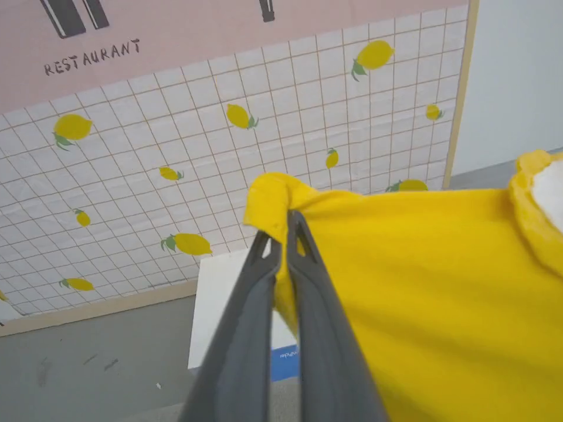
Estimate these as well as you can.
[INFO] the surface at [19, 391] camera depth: 72.0 centimeters.
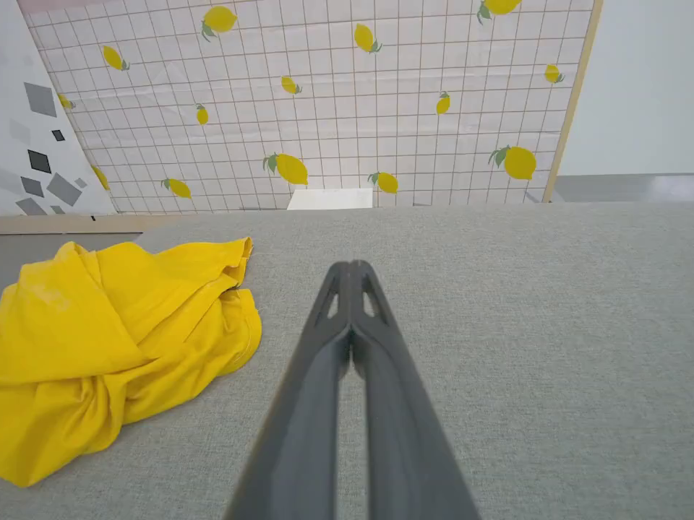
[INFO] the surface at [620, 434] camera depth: 20.9 centimeters.
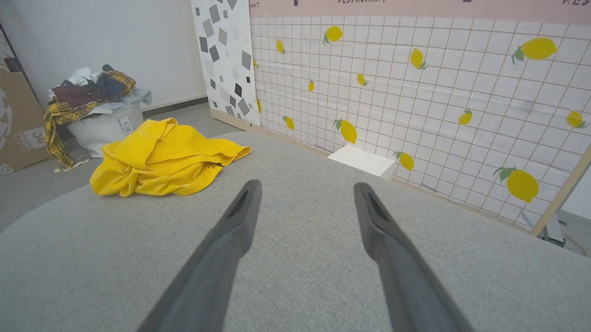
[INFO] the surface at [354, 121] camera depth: 94.9 centimeters.
